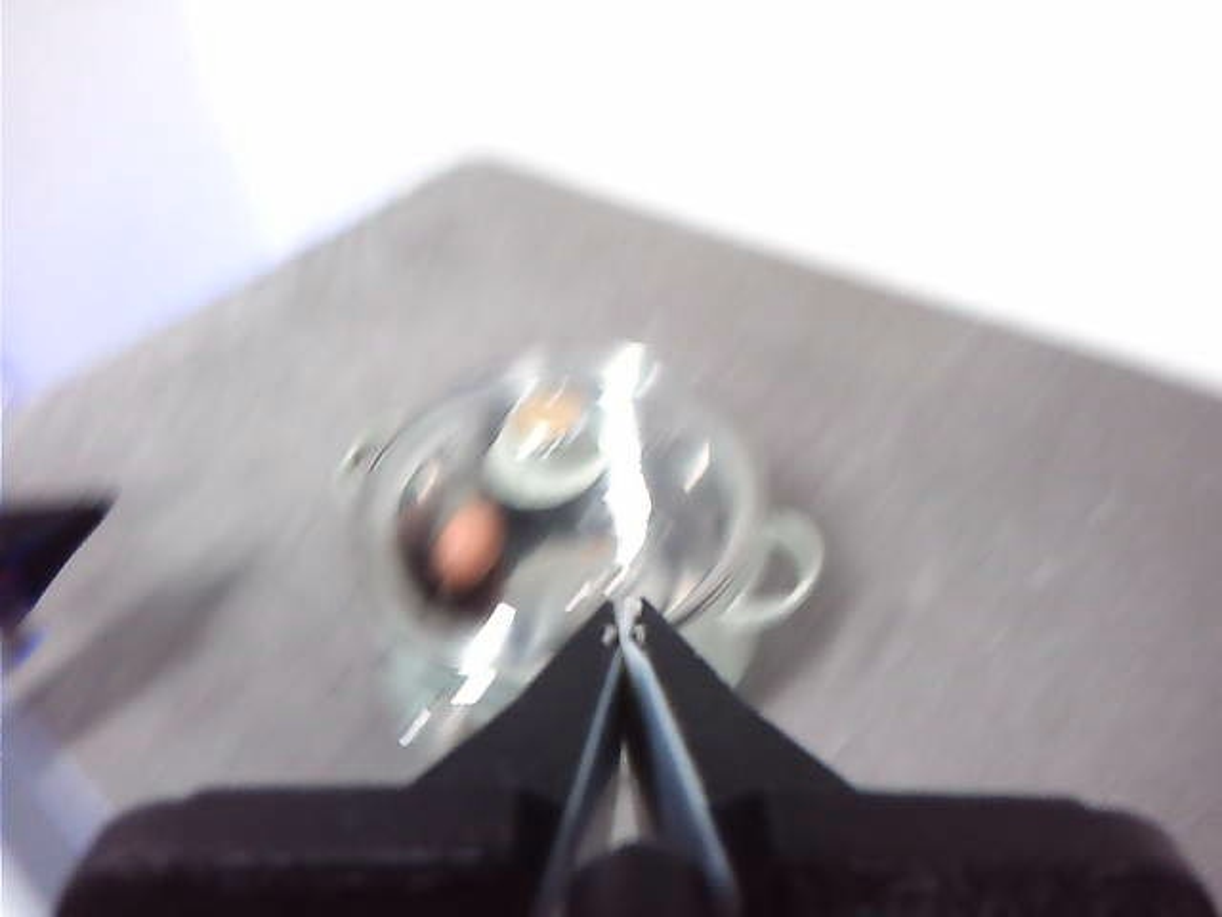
Q1. Hey, how wide's the egg at [468, 545]? Give it in m. No need to be exact. Tell me briefly.
A1. About 0.04 m across.

Q2. How long is the egg at [468, 545] in actual size? Give it in m. No need to be exact. Tell me briefly.
A2. It's 0.06 m long.

